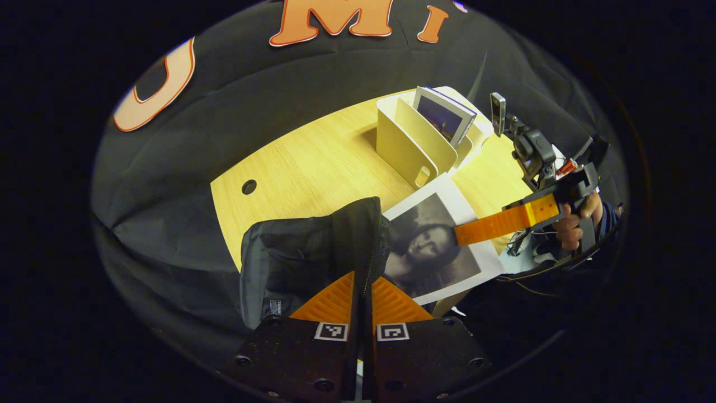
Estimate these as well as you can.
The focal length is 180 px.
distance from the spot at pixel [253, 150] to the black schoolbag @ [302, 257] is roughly 45.7 centimeters
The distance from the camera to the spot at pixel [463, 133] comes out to 33.4 centimeters.
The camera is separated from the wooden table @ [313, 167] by 50.4 centimeters.
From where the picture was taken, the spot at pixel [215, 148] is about 39.8 centimeters away.
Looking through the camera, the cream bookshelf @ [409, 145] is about 36.3 centimeters away.
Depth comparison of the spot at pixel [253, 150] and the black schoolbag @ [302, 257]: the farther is the spot at pixel [253, 150].
